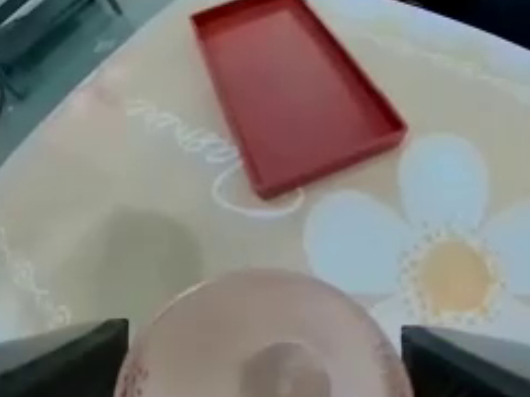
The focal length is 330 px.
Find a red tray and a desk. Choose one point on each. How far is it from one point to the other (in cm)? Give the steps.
Red tray: at (295, 92), depth ≈ 23.9 cm
Desk: at (105, 195), depth ≈ 22.2 cm
Gap across the image ≈ 15.6 cm
Depth gap = 23.9 - 22.2 = 1.7 cm
Distance = sqrt(gap across the image^2 + depth gap^2) = sqrt(15.6^2 + 1.7^2) = 15.7 cm
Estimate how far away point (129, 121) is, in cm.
25.5
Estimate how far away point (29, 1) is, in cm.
147.7
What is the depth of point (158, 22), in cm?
31.8
